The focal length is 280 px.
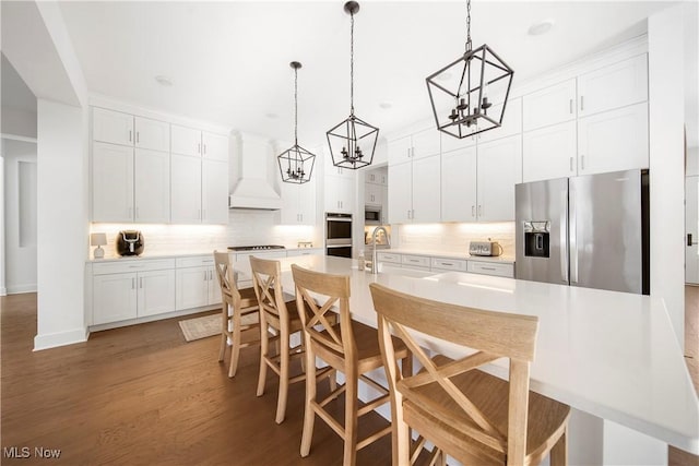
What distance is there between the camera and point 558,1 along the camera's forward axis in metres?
2.05

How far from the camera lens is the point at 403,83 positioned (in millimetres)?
3193

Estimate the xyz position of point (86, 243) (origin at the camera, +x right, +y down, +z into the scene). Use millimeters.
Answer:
(-3124, 130, 3340)

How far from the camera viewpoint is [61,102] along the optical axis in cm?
290

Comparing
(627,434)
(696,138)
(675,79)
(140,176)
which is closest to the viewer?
(627,434)

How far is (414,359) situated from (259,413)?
111cm

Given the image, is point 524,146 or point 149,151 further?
point 149,151

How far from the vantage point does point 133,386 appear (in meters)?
2.17

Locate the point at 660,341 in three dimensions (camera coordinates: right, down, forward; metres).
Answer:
(0.93, 0.32, 0.84)

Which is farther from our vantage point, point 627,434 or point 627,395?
point 627,434

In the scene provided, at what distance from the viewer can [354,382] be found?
4.01ft

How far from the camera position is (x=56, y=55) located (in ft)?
6.78

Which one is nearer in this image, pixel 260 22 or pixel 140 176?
pixel 260 22

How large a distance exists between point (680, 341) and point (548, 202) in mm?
1422

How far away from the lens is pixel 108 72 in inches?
116

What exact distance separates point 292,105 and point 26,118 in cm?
414

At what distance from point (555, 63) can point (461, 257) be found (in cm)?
225

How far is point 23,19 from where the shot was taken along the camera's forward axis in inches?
66.8

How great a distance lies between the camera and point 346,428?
1258 millimetres

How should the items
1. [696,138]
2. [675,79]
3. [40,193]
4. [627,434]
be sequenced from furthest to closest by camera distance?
1. [696,138]
2. [40,193]
3. [675,79]
4. [627,434]

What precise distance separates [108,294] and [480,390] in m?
4.12

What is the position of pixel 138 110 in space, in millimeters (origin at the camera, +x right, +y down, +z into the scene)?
(-2815, -1629, 3740)

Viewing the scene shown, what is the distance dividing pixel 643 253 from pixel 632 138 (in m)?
1.04
